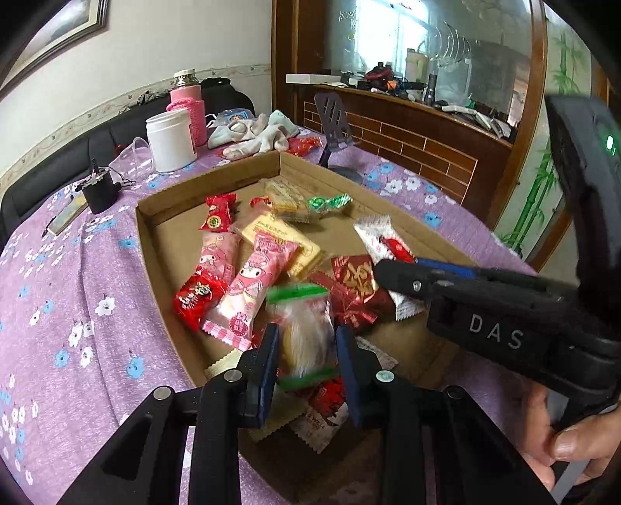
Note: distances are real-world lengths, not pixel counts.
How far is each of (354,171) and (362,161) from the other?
2.3 cm

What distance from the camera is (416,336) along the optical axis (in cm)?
15.7

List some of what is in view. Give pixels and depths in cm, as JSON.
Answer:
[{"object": "green-edged snack", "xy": [305, 330], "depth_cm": 11.1}]

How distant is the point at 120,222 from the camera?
0.248 m

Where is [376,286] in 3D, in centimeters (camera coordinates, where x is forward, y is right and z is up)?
(15.1, 4.6, -1.2)

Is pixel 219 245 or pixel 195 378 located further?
pixel 219 245

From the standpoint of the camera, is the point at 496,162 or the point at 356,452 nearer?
the point at 356,452

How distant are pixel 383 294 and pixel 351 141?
0.247 meters

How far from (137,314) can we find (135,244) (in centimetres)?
10.7

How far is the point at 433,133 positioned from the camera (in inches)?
26.23

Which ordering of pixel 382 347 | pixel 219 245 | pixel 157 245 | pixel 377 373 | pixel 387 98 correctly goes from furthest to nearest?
1. pixel 387 98
2. pixel 157 245
3. pixel 219 245
4. pixel 382 347
5. pixel 377 373

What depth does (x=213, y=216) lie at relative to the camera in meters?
0.222

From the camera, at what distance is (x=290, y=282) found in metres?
0.184

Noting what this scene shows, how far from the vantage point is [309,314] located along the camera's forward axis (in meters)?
0.117

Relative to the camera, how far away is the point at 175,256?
209 millimetres

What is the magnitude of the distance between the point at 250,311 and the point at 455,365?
0.495 ft

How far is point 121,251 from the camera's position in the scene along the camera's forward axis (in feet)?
0.691

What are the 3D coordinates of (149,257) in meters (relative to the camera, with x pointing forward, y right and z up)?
(0.175, -0.137, 0.009)
